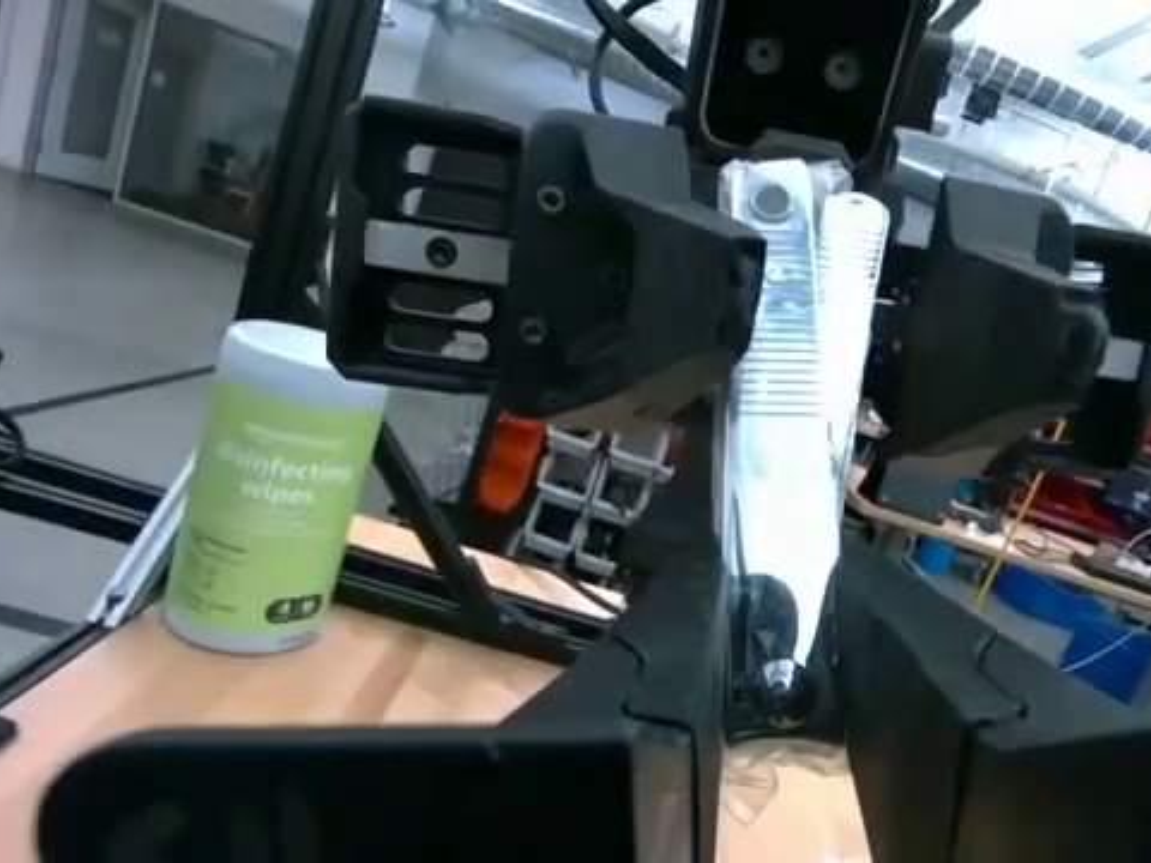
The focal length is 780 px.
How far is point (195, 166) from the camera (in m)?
4.98
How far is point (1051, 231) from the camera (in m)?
0.15
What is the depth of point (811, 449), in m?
0.10
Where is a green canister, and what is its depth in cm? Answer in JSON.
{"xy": [284, 456], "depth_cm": 49.1}
